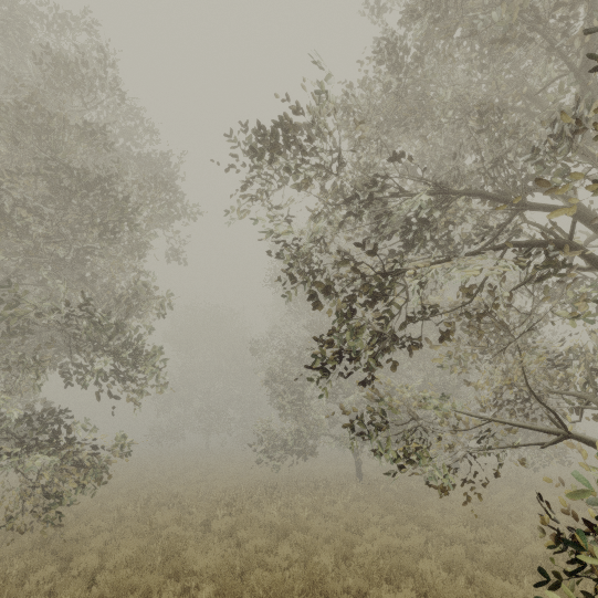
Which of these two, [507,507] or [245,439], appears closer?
[507,507]

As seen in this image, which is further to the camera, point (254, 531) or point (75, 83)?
point (254, 531)

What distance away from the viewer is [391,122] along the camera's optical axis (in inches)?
305

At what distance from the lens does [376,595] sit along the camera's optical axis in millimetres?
6501

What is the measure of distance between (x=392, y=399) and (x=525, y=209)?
3.22 m

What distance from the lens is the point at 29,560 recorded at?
7.36 m

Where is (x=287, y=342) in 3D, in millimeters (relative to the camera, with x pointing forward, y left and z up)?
(22724, 743, -2782)

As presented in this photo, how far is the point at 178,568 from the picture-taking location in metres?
7.18

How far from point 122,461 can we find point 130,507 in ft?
63.3

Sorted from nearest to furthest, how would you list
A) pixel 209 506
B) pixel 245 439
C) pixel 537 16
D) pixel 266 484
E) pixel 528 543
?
pixel 537 16, pixel 528 543, pixel 209 506, pixel 266 484, pixel 245 439

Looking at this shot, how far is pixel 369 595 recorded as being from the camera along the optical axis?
21.6ft

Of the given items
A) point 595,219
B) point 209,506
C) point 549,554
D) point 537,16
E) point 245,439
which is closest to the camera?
point 595,219

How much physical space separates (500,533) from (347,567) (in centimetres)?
407

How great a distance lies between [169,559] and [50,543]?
3.75 m

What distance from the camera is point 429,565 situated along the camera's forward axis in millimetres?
7180

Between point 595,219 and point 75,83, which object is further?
point 75,83

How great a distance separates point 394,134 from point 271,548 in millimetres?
10547

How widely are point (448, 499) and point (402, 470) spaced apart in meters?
10.3

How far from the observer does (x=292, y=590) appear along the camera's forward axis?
6249mm

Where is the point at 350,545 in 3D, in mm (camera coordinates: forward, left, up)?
(8690, -1269, -6079)

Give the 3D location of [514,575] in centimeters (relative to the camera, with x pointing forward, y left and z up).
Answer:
(710, -428, -550)

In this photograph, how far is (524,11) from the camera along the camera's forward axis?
4.97m

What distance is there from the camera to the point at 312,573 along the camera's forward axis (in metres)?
6.69
